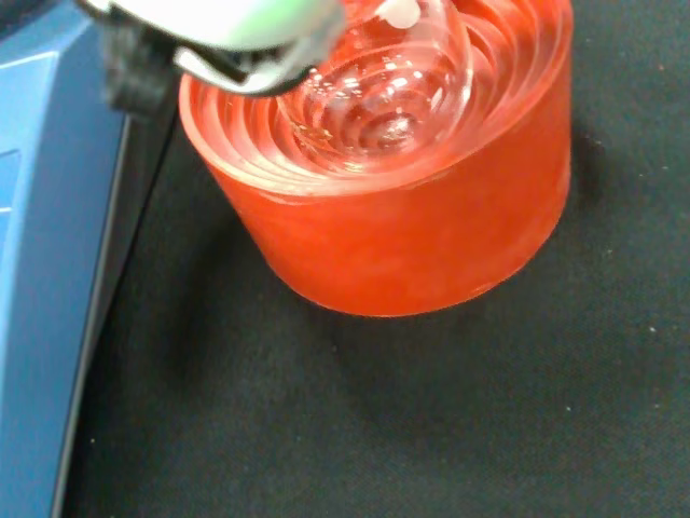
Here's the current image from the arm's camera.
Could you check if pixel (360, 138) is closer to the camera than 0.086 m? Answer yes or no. No
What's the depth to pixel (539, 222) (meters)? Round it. 0.16 m
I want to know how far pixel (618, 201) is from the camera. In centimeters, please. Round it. 17 cm
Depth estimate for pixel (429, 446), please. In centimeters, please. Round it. 15 cm
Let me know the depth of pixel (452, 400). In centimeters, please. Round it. 15 cm
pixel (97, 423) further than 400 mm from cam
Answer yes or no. No
